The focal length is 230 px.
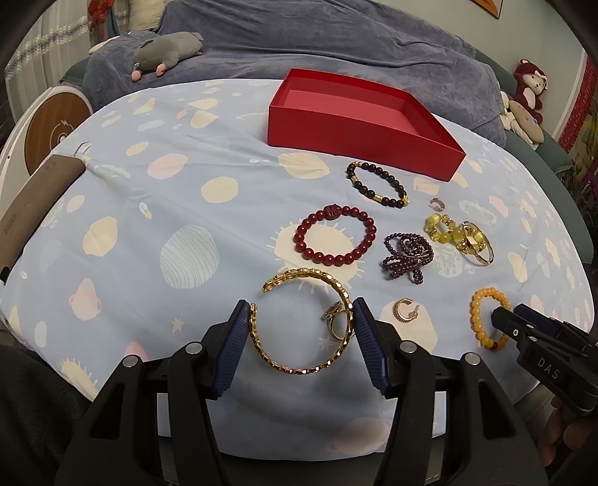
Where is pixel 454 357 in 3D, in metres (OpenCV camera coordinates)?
(0.112, 0.083, 0.124)

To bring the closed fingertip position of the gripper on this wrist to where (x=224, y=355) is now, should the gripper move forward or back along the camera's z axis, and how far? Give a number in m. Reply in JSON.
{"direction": "back", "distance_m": 0.055}

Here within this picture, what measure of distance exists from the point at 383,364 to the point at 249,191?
169 millimetres

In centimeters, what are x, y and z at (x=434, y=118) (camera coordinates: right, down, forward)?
(21.0, -19.4, 27.6)

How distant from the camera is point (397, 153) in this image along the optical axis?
0.757ft

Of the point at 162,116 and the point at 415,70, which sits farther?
the point at 415,70

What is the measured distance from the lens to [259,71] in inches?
27.51

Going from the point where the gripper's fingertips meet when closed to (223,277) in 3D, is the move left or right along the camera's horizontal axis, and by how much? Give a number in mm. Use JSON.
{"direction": "left", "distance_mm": 50}

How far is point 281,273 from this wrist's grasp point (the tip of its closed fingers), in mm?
22

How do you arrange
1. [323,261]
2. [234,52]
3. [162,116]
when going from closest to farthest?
1. [323,261]
2. [162,116]
3. [234,52]

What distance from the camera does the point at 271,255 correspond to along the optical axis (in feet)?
0.521

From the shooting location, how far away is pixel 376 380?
72 mm

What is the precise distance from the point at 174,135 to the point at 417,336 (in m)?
0.336

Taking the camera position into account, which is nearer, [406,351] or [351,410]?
[406,351]

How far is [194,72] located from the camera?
67.2 centimetres

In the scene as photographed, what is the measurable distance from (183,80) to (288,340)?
1015mm

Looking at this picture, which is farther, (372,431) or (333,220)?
(333,220)

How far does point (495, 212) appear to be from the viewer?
0.234m

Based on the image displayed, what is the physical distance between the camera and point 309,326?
133mm

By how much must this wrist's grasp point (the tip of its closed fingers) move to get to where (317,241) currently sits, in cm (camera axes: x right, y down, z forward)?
(1.4, -3.6, 4.1)

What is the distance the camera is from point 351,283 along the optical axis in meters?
0.153

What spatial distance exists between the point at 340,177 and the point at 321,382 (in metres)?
0.181

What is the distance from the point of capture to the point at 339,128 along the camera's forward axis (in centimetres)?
21.6

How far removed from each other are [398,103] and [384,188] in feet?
0.964

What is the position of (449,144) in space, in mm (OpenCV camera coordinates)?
(203, -133, 243)

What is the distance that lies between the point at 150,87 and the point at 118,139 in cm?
74.9

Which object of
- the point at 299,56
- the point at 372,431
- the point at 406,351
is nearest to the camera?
the point at 406,351
